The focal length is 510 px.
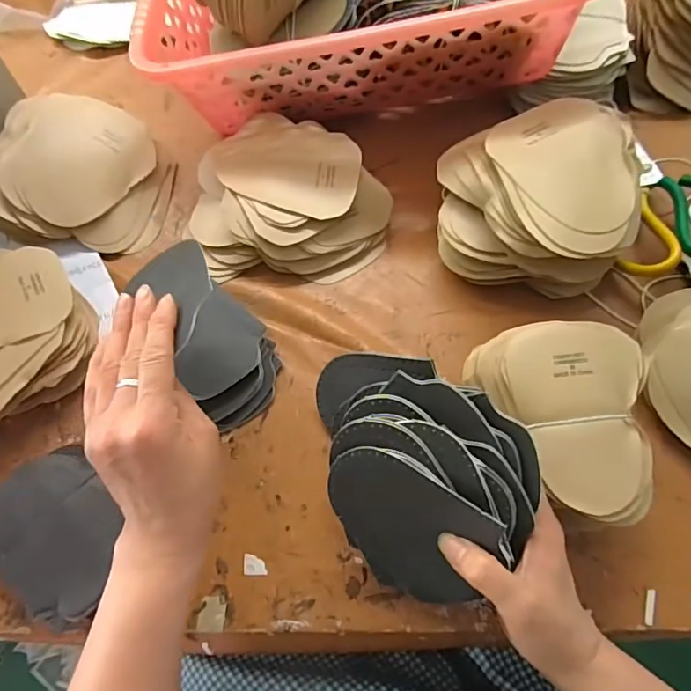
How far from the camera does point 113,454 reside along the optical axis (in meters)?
0.28

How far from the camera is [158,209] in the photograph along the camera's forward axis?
52.9cm

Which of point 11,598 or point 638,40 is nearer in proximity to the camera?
point 11,598

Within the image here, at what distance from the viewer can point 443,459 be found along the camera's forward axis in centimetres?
31.6

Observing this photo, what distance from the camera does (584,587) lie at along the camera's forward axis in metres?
0.38

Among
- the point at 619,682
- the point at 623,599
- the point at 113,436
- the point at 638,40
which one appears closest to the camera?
the point at 113,436

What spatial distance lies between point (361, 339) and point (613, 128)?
26.1 cm

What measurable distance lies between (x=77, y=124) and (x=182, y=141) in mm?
102

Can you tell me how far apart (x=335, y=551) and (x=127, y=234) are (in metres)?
0.36

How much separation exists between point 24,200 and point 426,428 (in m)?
0.42

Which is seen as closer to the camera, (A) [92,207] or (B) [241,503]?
(B) [241,503]

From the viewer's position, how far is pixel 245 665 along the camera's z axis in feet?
1.46

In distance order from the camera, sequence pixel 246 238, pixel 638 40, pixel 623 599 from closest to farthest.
pixel 623 599 < pixel 246 238 < pixel 638 40

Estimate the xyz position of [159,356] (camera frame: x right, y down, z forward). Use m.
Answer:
(-0.110, 0.007, 0.300)

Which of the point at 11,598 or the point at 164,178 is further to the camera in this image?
the point at 164,178

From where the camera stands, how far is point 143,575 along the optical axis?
292 mm

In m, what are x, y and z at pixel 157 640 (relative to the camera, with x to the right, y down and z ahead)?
(-0.112, 0.175, 0.295)

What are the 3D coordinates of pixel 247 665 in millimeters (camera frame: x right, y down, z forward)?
(-88, 286, 446)

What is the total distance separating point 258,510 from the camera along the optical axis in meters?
0.41

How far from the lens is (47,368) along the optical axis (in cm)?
41.7

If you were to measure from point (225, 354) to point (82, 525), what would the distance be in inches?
6.80

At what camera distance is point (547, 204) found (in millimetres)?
409

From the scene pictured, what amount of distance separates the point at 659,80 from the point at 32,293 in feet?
2.07
